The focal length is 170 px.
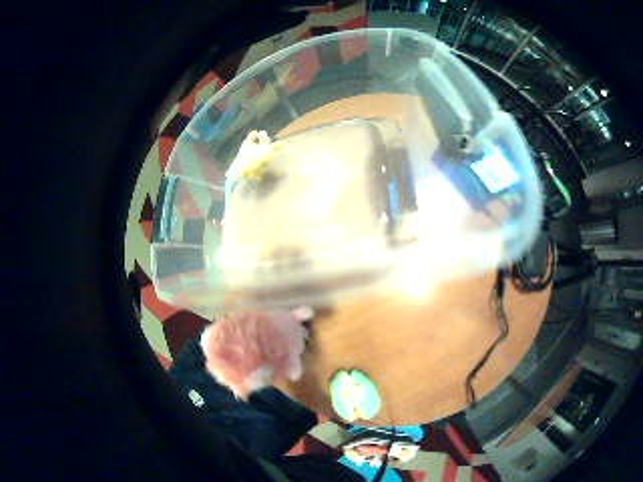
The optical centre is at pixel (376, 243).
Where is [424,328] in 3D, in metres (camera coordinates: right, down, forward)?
(0.077, 0.137, 0.234)

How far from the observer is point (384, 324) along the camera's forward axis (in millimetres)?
236

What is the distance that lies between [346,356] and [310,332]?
0.240ft

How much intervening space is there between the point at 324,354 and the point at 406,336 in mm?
142

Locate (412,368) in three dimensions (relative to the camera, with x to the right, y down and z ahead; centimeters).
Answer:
(6.2, 21.9, 22.7)

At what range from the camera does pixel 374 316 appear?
0.789ft

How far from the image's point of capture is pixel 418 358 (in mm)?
229

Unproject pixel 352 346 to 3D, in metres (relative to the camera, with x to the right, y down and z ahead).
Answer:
(-0.039, 0.168, 0.231)

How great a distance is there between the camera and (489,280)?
24.3 centimetres

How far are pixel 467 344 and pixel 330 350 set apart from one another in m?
0.241

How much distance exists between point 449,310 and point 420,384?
0.523 ft

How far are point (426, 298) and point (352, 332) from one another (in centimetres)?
13.0

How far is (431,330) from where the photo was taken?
234mm

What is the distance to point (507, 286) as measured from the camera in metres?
0.240

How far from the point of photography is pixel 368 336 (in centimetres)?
23.4

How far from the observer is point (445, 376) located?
22.5 centimetres

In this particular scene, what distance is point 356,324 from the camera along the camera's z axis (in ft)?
0.781

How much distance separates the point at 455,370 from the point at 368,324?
0.199 metres
